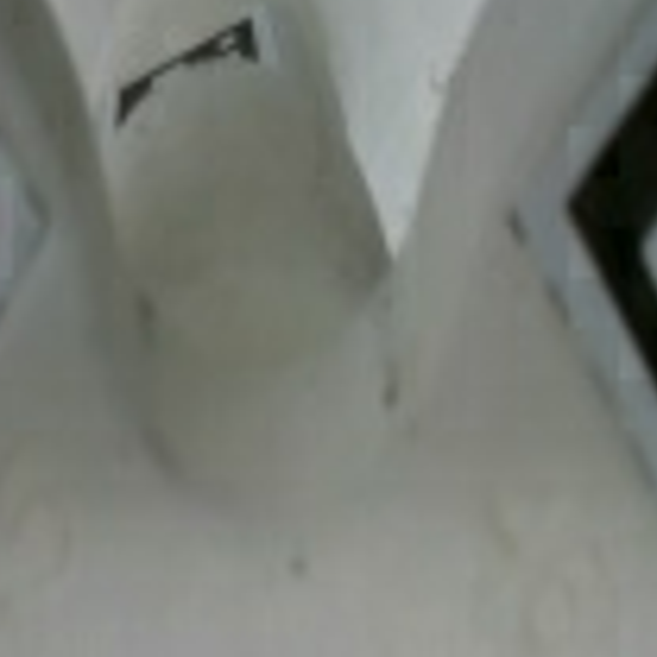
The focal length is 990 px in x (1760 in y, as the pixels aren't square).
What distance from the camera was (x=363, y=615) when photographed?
0.069 meters

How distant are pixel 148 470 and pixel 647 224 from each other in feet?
0.107

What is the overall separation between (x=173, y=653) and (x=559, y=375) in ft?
0.090

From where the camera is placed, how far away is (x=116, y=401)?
63mm

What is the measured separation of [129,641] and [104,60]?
10.3cm

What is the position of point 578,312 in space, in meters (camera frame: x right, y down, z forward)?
(0.016, -0.001, 0.066)

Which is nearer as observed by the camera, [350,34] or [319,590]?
[319,590]

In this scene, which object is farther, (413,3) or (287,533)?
(413,3)

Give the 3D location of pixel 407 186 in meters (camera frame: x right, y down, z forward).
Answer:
(0.014, -0.014, 0.180)

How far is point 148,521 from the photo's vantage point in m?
0.065

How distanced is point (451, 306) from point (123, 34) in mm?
104

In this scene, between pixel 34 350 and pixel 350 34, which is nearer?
pixel 34 350

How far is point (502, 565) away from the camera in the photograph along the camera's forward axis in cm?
7.0

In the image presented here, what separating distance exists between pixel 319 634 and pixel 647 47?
3.0 centimetres

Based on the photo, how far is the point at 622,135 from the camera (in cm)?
6.3

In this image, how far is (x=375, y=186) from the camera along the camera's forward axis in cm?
17.9

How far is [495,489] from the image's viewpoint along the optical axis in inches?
2.68

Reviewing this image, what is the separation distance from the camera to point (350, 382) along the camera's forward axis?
73 millimetres

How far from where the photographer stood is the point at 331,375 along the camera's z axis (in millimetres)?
74

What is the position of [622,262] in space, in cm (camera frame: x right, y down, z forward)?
(1.8, -0.2, 6.5)
